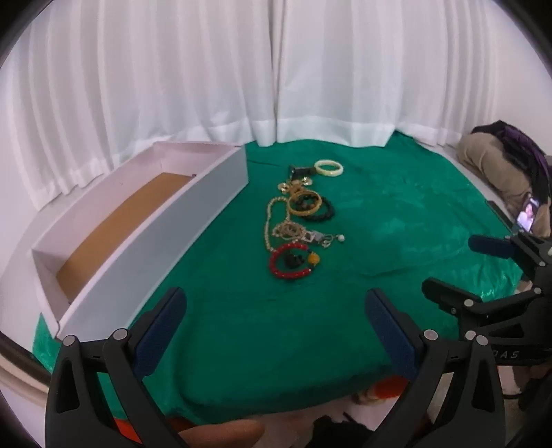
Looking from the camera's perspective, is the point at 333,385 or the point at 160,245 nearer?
the point at 333,385

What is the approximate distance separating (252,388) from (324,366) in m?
0.083

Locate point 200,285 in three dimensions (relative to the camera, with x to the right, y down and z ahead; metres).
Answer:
(-0.105, 0.081, 0.283)

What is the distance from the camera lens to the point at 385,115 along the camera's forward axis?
0.596 meters

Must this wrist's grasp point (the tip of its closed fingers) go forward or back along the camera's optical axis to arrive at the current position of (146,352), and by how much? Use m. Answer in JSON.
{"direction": "back", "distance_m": 0.070}

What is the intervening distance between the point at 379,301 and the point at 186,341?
0.759ft

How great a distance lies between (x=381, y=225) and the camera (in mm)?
357

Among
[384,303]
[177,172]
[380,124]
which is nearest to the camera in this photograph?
[384,303]

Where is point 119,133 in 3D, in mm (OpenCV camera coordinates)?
(-531, -330, 532)

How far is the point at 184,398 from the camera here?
0.552ft

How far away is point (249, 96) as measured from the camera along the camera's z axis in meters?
0.566

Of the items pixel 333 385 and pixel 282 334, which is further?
pixel 282 334

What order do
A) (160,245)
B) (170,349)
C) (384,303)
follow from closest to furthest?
(384,303), (170,349), (160,245)

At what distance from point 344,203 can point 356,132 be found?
367 millimetres

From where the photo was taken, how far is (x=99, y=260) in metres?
0.314

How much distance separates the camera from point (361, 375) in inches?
7.26

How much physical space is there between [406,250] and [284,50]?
2.029 feet

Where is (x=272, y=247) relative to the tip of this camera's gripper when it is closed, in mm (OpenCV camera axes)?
(-2, -5, 204)

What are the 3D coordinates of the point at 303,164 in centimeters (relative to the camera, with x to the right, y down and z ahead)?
(8.1, -17.5, 55.0)

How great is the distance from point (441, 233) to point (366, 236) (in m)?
0.165

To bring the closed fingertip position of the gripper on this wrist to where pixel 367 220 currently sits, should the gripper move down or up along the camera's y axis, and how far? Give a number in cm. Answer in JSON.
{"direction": "up", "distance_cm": 5.1}

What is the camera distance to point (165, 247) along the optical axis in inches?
11.29

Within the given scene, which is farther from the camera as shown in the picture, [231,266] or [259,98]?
[259,98]

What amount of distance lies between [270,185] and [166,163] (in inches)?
12.50

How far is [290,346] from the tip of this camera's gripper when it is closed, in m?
0.135

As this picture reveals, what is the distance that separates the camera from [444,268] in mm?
252

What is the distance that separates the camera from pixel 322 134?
666 millimetres
